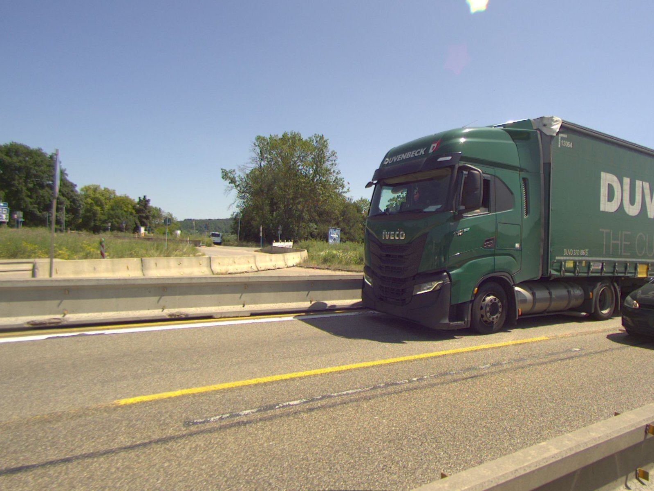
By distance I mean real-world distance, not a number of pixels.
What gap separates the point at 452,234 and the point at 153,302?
5.53 meters

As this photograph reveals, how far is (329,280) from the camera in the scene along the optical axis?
920cm

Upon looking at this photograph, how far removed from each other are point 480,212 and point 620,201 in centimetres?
478

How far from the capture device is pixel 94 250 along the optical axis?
23.2 m

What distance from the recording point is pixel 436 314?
722cm

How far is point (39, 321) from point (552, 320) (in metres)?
9.57

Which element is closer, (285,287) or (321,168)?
(285,287)

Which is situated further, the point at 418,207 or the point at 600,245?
the point at 600,245

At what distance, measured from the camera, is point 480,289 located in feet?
22.8

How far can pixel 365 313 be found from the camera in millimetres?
8787

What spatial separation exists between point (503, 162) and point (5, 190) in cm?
9238

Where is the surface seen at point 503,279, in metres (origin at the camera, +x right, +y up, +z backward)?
(3.31, -0.61, -7.35)

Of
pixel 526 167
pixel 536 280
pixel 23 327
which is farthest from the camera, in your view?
pixel 536 280

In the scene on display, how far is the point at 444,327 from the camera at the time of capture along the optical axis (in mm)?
7303

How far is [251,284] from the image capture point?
27.5 feet

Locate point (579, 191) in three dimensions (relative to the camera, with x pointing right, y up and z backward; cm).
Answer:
(536, 110, -825)

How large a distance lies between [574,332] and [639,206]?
15.5 ft

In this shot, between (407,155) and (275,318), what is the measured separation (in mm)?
4248

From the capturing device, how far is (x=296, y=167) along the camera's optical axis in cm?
6841

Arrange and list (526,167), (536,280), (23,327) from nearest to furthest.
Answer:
(23,327), (526,167), (536,280)

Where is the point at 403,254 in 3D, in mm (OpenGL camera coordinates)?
(1534, -166, -7966)

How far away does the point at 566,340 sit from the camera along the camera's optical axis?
654cm
